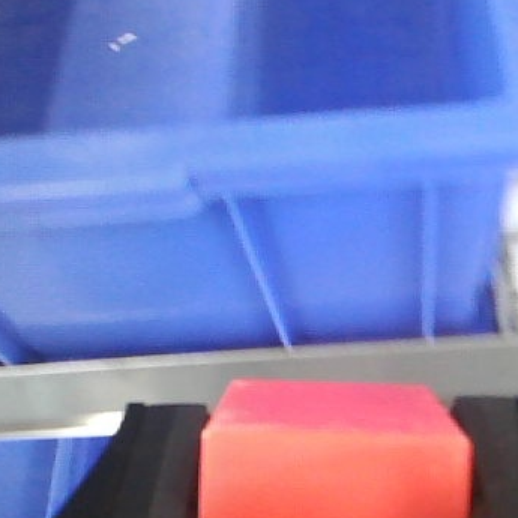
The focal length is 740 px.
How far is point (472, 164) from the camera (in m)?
0.226
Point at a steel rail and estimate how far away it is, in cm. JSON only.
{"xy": [299, 364], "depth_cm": 35.7}
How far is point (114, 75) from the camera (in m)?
0.492
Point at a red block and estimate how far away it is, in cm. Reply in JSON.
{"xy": [332, 502], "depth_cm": 9.5}
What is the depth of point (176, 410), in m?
0.106
